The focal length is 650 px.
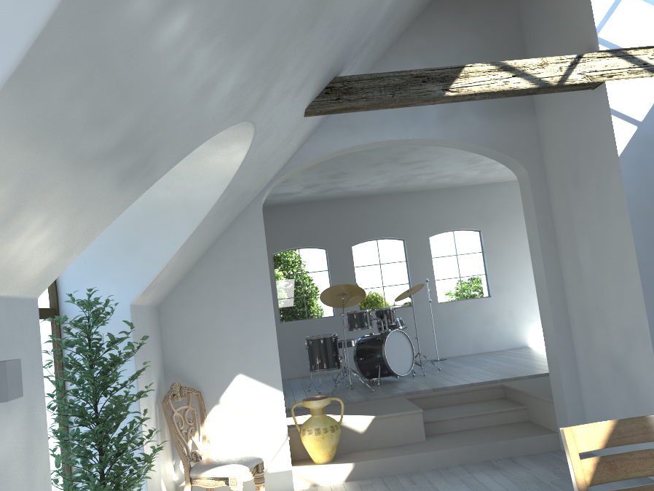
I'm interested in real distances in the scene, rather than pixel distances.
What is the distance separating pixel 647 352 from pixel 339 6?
345cm

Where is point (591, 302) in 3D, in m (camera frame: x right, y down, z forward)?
(2.30, 0.50, 5.66)

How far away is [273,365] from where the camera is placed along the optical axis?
229 inches

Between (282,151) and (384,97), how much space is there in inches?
39.2

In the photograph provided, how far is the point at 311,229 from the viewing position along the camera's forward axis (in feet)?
36.7

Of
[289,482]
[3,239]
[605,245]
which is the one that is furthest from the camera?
[289,482]

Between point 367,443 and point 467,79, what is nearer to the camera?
point 467,79

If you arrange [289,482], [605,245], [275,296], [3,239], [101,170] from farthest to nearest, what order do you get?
[275,296] → [289,482] → [605,245] → [101,170] → [3,239]

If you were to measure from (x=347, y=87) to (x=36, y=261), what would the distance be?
3.00 metres

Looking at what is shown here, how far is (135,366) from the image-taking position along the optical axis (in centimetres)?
459

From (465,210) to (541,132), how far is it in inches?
208

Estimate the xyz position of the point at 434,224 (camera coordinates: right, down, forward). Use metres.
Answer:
(1.89, -0.38, 11.39)

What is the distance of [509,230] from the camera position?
11502mm

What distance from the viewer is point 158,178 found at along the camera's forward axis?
2.97 metres

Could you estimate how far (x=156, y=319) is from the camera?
5.62 meters

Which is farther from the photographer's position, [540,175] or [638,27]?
[540,175]

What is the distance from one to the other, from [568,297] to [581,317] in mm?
269

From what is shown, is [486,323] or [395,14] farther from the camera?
[486,323]

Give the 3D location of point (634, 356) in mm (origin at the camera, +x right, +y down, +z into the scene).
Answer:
(2404, 867, 5082)

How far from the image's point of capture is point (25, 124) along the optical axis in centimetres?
166

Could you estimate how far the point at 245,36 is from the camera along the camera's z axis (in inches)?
101

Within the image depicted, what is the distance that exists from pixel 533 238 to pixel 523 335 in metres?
5.48

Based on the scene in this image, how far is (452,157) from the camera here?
29.4 ft
